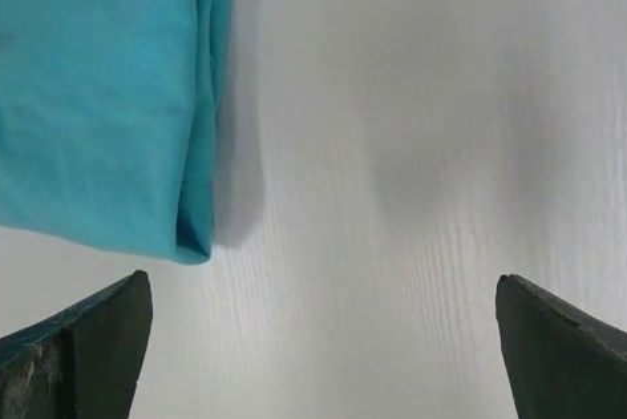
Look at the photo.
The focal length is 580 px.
**Question:** If the end effector travels 80 mm straight along where it's pointed, does it stop short of the turquoise shirt at pixel <53, 56>?
A. No
B. Yes
**Answer:** B

**Question:** The turquoise shirt at pixel <53, 56>, left of the hand or right of it?
A. right
B. left
**Answer:** B

